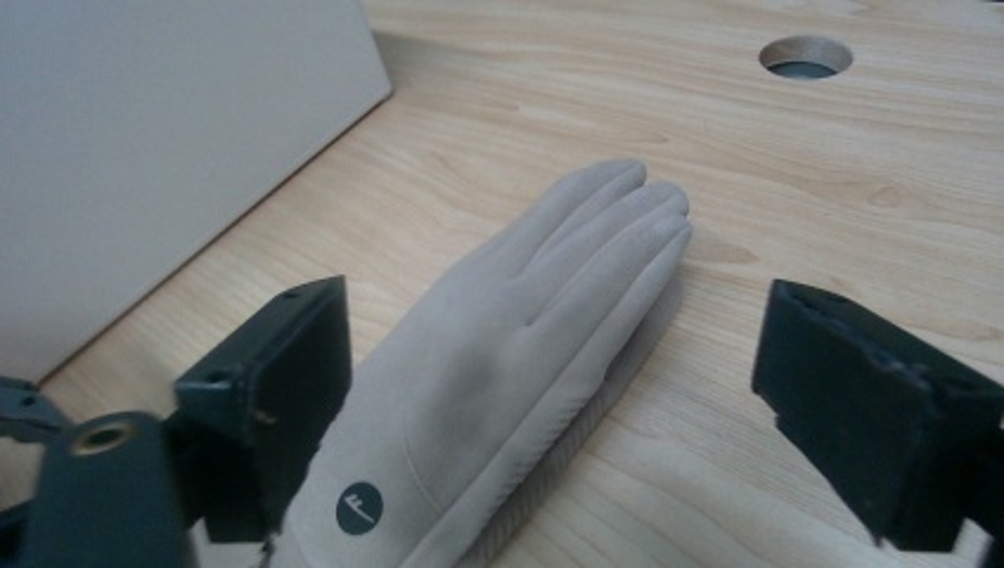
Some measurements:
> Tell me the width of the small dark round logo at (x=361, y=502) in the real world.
around 1.5cm
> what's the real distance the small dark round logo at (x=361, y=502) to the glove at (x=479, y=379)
around 5.4cm
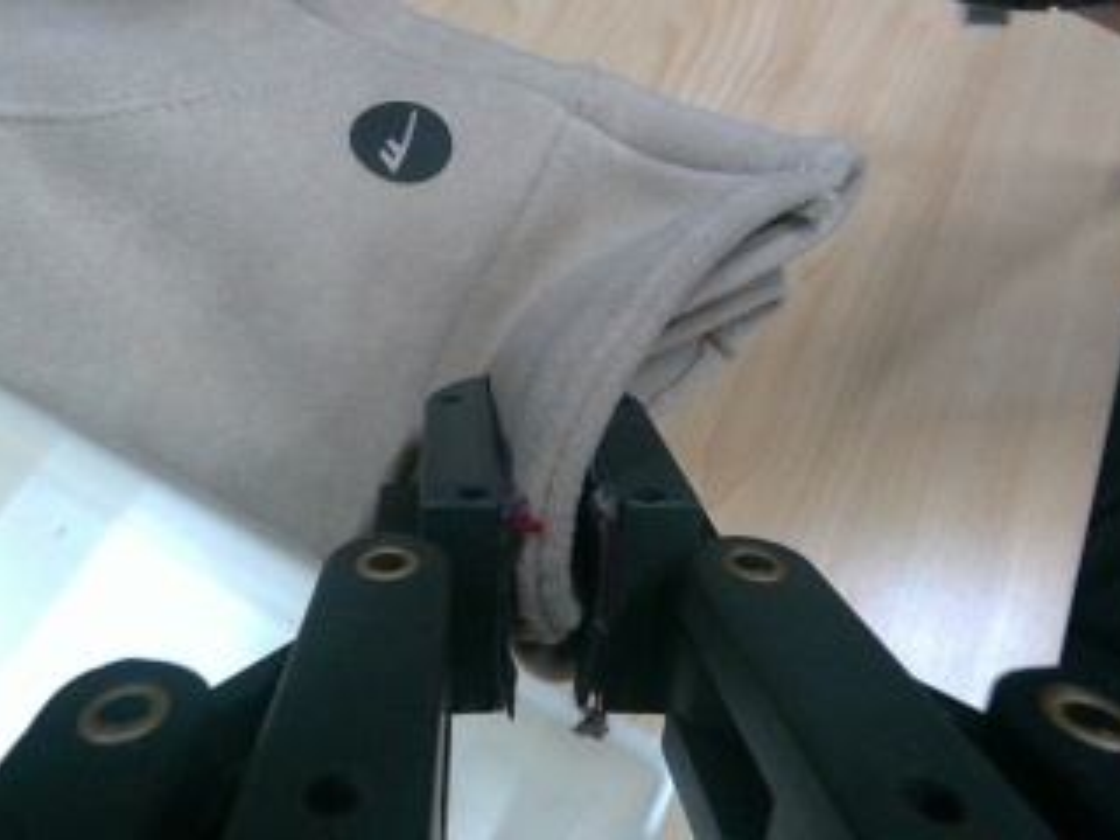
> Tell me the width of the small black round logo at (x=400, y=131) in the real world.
around 2.5cm
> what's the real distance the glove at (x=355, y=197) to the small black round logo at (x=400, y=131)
around 2.3cm
